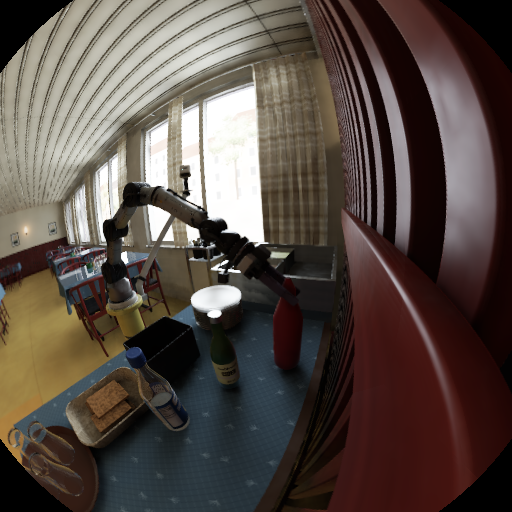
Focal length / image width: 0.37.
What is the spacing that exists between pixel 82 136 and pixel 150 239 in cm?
224.4

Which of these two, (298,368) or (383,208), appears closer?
(383,208)

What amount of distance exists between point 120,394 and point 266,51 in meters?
2.44

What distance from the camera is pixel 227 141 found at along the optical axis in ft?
12.58

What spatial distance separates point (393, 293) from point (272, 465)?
398 millimetres

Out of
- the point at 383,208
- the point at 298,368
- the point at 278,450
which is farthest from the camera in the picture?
the point at 298,368

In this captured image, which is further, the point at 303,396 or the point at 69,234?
the point at 69,234

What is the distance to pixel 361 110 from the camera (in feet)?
0.69

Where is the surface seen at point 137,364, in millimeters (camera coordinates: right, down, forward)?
(-187, 171, 224)

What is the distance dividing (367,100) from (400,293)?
0.813ft

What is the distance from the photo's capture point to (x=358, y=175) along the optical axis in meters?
0.39

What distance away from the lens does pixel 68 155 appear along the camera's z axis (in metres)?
1.99

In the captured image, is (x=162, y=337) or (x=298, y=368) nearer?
(x=298, y=368)

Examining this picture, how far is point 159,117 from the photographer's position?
1876mm

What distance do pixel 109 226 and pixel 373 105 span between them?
2.402 feet

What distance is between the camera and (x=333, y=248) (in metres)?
1.18

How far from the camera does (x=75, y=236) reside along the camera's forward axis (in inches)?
175.08

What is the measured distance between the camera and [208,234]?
39.3cm

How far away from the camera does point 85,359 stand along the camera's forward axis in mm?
1151

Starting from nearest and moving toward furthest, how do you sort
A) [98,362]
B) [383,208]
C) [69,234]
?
[383,208] → [98,362] → [69,234]

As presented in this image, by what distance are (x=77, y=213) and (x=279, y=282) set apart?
7.34m

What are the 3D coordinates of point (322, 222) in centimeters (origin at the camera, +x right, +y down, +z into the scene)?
(51.3, -25.8, 138.6)

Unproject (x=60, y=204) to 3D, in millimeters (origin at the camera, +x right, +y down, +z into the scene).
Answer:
(-8824, -2325, 5033)
